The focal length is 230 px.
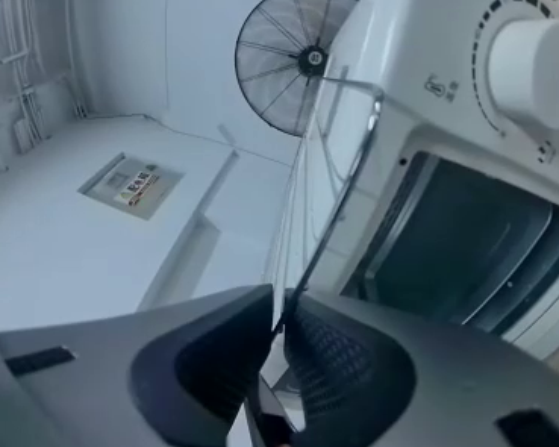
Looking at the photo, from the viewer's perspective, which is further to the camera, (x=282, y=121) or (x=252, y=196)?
(x=252, y=196)

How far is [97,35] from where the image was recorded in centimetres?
114.4

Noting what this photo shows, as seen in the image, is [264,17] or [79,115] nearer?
[264,17]

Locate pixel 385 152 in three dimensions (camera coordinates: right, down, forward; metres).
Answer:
(0.037, -0.024, 0.072)

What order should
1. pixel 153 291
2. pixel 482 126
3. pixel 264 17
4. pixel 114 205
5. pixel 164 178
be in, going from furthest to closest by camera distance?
pixel 164 178
pixel 114 205
pixel 153 291
pixel 264 17
pixel 482 126

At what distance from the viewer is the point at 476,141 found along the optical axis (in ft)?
0.212

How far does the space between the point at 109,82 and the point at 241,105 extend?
1278 mm

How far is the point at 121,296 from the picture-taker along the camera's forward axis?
89.9cm

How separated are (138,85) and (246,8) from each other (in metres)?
1.115

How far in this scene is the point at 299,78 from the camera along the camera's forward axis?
983mm

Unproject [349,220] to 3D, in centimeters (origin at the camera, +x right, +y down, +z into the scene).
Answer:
(3.1, -0.1, 10.0)

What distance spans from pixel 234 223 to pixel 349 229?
1.309 metres

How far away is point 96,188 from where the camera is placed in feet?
4.093

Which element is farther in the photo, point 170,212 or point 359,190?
point 170,212

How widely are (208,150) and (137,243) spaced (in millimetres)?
892

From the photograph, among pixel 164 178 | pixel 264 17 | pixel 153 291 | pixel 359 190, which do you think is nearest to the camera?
pixel 359 190

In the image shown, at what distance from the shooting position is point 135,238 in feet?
3.552

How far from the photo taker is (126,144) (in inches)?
59.13

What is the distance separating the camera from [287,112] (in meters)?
1.084

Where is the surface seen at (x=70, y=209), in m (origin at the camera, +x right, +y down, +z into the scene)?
(-1.218, -0.016, 1.068)

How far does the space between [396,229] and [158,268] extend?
1.024m

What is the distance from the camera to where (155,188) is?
53.15 inches

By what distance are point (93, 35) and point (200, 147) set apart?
1398 mm
